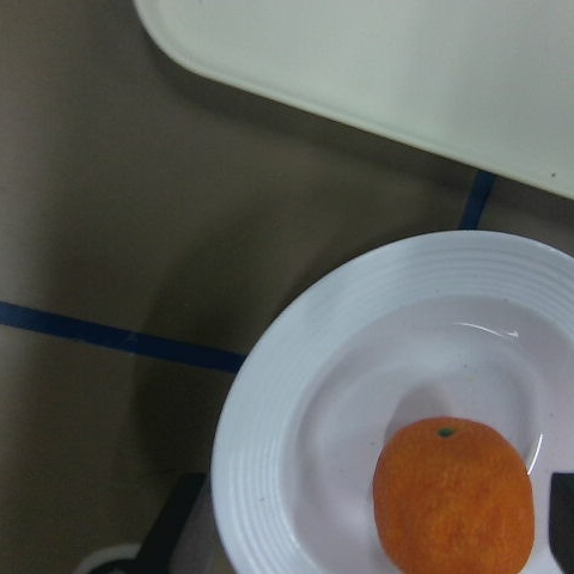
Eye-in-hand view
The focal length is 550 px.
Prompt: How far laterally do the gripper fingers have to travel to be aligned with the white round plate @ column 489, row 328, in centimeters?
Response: right by 7.0

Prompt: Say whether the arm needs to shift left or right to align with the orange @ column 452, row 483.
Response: right

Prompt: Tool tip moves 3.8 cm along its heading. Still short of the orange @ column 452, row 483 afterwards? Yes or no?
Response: Yes.

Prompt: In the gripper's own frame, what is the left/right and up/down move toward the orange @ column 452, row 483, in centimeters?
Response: right by 4.2, down by 3.9

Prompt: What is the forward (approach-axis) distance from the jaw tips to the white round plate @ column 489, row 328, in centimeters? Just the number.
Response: 13.3

